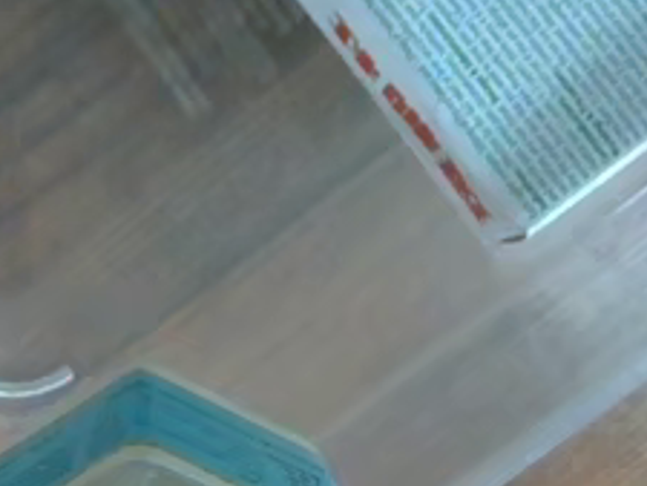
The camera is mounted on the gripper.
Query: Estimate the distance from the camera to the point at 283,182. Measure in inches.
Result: around 8.9 inches
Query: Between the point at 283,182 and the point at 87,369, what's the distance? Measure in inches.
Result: around 2.6 inches
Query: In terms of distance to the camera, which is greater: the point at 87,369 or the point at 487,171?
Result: the point at 87,369
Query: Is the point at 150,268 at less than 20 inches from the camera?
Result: yep
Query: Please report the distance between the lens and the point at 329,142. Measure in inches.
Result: around 9.0 inches
